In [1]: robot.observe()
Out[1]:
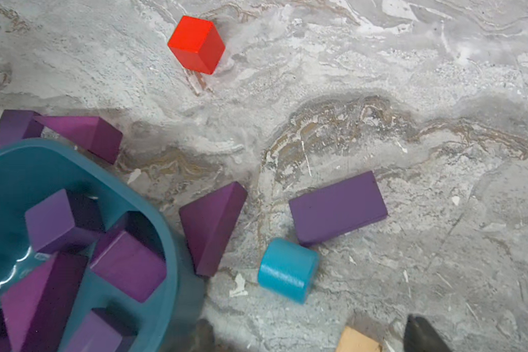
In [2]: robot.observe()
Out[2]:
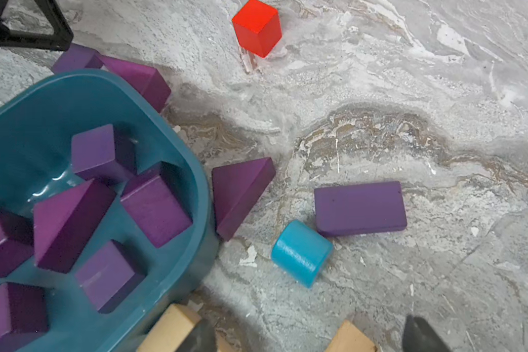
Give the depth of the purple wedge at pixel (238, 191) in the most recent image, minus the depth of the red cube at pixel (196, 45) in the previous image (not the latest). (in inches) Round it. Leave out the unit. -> -2
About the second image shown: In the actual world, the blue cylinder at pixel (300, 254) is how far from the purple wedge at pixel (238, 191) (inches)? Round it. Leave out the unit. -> 2
